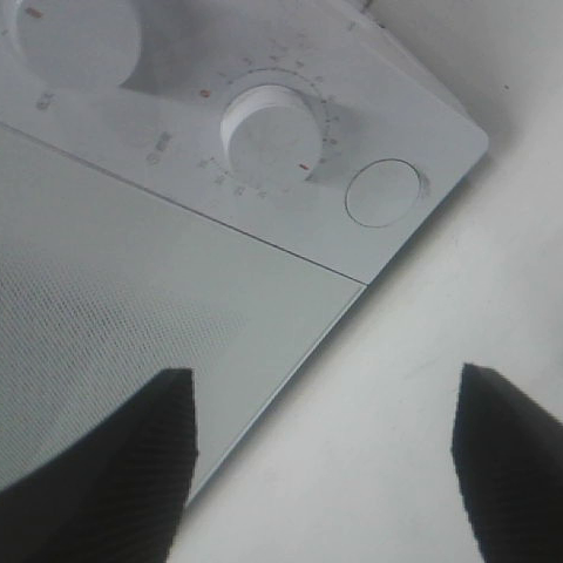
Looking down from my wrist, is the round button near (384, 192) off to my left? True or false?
false

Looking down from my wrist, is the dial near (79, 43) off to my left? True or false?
true

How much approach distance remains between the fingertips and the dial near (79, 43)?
9.5 cm forward.

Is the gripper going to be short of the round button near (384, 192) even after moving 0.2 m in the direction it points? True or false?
false

